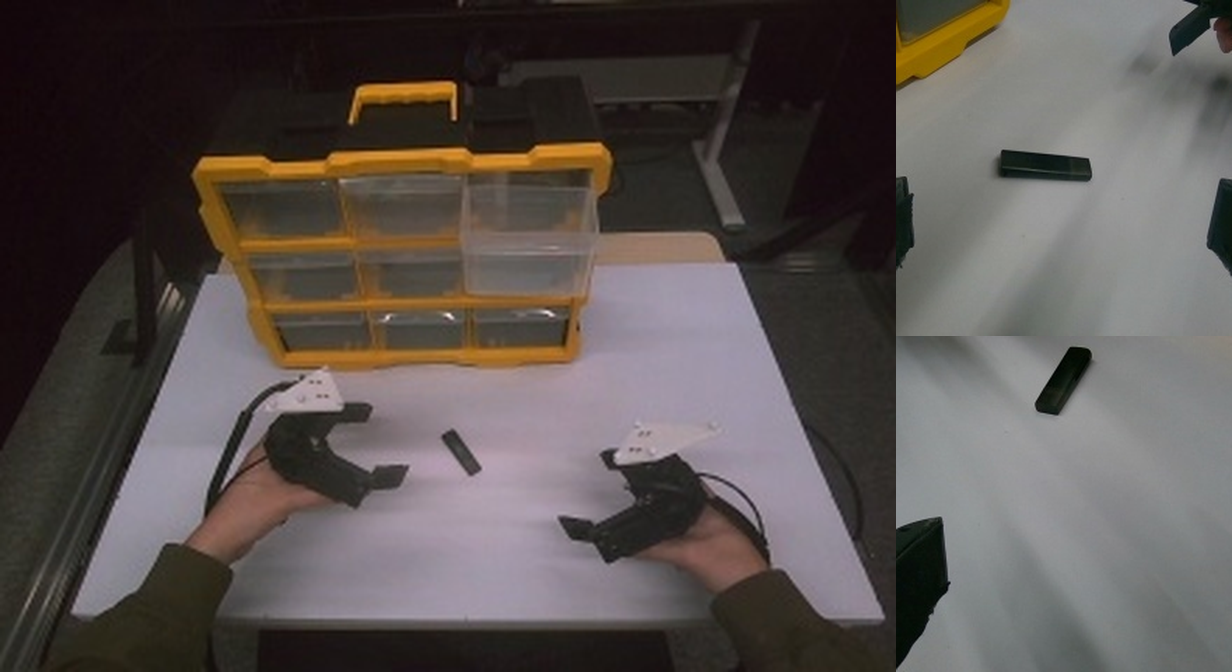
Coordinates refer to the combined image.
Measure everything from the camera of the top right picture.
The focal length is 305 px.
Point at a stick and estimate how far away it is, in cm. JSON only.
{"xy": [1046, 165], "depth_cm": 20.3}
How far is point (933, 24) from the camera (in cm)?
24.3
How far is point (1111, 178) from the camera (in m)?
0.218
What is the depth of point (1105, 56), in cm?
31.9
